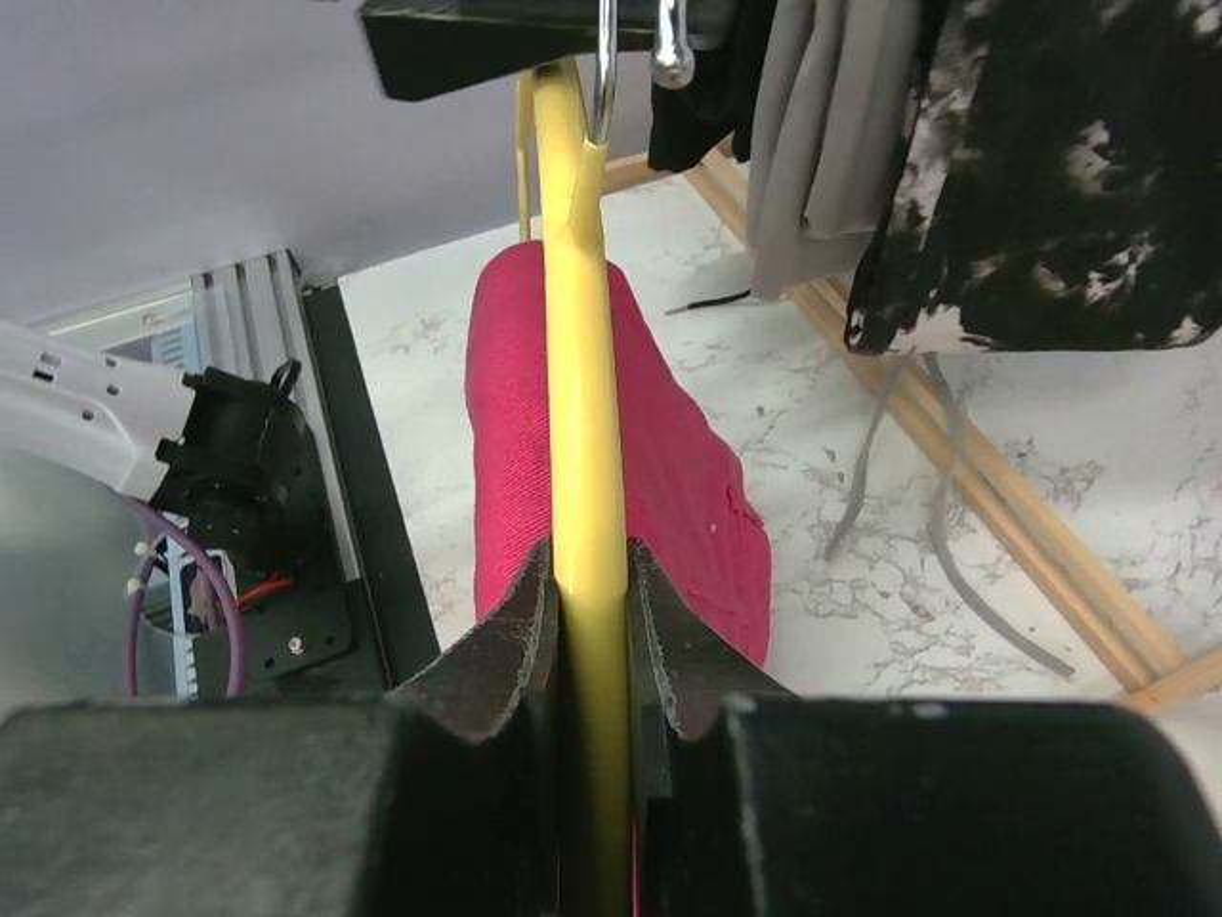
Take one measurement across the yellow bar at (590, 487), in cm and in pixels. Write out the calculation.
True size ≈ 1.1 cm
Opposite edges: (552, 489), (621, 487)
Apparent size = sqrt((621 - 552)^2 + (489 - 487)^2) = 69 px
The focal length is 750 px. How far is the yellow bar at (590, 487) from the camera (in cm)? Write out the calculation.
Distance = focal length * true size / apparent size = 750 * 1.1 / 69 = 12.0 cm
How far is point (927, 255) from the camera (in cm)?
35.6
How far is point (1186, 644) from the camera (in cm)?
46.5
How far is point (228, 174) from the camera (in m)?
0.63
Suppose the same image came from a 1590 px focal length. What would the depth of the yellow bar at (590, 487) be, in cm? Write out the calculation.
Distance = focal length * true size / apparent size = 1590 * 1.1 / 69 = 25.3 cm
